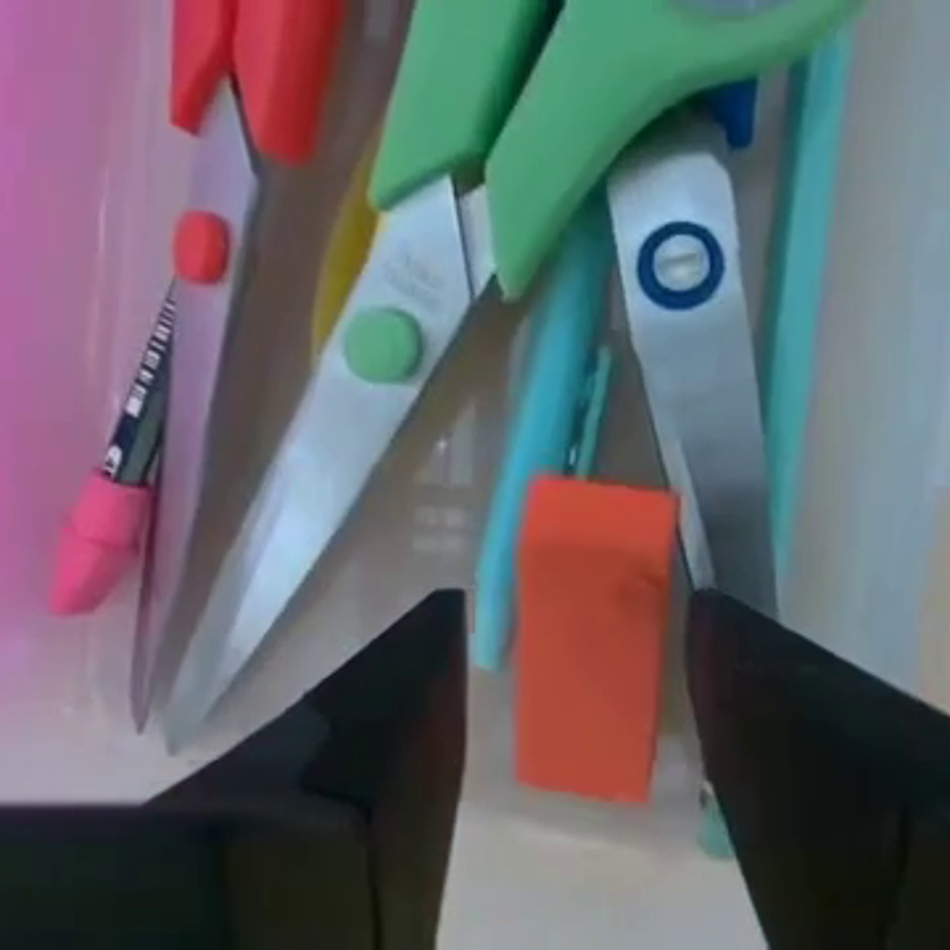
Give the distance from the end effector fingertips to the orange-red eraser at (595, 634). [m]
0.006 m
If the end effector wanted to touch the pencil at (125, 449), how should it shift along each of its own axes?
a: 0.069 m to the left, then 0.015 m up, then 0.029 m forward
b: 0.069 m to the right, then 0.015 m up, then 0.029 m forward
a
